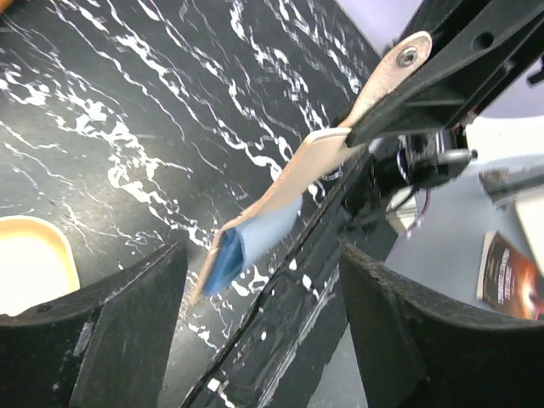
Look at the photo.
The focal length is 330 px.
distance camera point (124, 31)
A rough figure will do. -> ~15 in
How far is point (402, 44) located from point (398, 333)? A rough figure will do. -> ~6 in
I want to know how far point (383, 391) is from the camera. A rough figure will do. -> ~4 in
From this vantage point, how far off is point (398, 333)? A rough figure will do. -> ~3 in
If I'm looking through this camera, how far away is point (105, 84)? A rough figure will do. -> ~14 in
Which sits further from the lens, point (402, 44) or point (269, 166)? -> Point (269, 166)
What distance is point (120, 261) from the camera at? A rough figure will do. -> ~13 in
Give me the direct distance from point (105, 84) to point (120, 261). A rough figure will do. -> ~8 in
